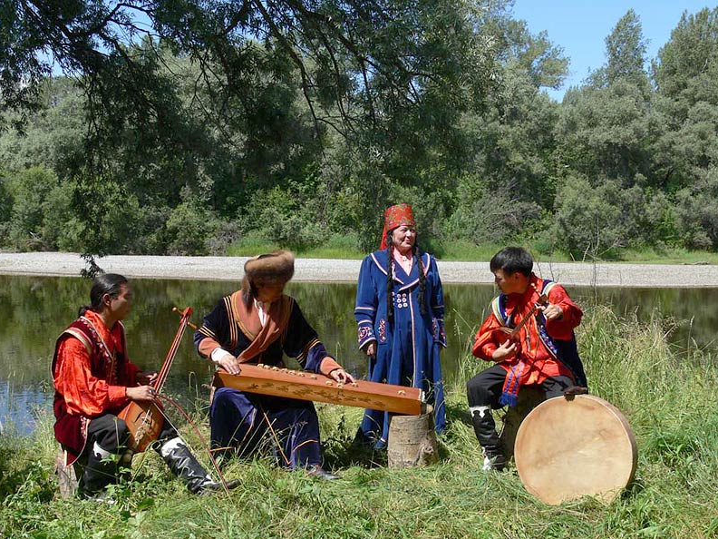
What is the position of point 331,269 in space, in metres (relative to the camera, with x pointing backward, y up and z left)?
(-22.50, 0.01, 0.77)

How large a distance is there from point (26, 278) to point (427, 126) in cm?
1832

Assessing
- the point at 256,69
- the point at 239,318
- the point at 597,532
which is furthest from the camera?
the point at 256,69

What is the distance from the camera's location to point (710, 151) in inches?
1055

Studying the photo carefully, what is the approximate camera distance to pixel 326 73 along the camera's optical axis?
7274mm

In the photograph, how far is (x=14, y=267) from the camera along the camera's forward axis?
2423cm

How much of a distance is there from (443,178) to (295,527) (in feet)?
15.9

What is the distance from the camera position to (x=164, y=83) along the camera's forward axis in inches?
292

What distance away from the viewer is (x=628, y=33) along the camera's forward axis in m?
40.0

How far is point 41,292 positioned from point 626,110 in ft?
61.8

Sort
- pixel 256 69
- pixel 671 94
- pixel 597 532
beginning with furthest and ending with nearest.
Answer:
pixel 671 94, pixel 256 69, pixel 597 532

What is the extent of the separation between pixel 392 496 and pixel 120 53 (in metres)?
5.06

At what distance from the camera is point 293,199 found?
1078 inches

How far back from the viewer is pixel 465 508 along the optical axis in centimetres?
350

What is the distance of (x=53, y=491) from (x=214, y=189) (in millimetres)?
25613

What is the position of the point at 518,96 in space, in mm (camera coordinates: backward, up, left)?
(-27791, 5979, -5508)

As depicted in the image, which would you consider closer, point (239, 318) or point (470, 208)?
point (239, 318)

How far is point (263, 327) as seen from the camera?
4.27 m

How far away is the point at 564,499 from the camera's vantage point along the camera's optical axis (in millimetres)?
3595

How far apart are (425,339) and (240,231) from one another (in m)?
23.0

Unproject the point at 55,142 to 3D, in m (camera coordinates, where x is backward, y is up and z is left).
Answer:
(-20.52, 3.23, 7.75)

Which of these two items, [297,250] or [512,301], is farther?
[297,250]
